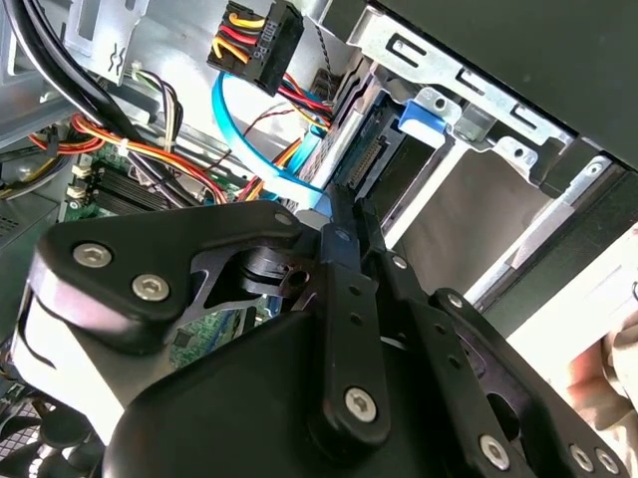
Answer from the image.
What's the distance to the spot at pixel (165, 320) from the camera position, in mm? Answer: approx. 70 mm
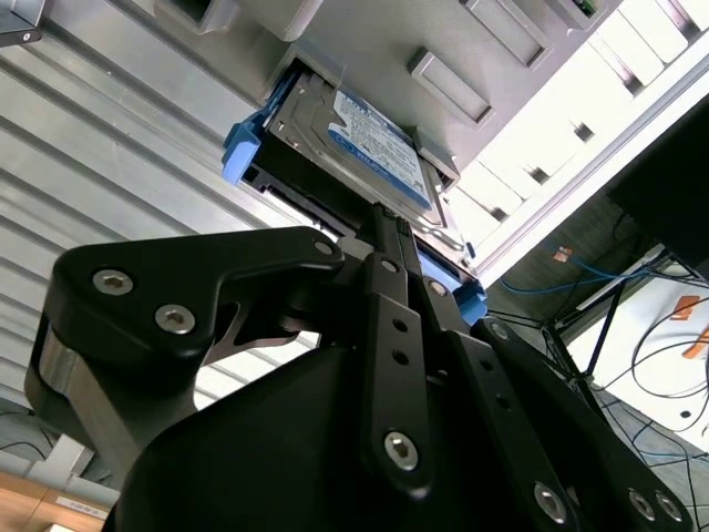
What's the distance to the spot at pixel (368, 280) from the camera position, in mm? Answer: approx. 109 mm
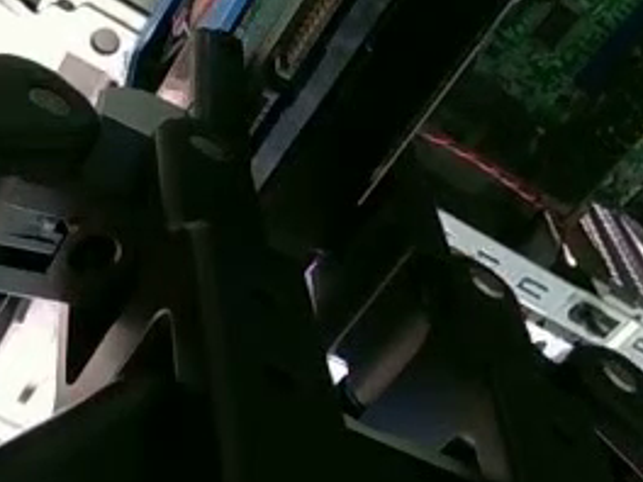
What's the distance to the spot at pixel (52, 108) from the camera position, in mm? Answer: approx. 109 mm
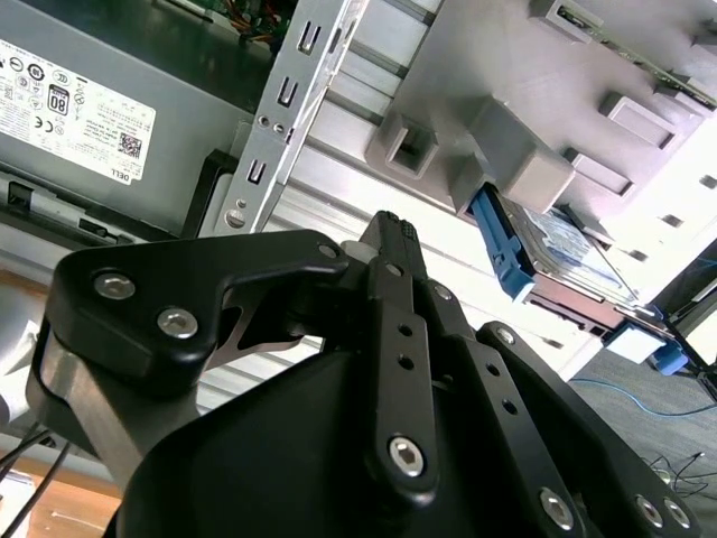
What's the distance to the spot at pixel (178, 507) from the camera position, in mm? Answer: approx. 52 mm
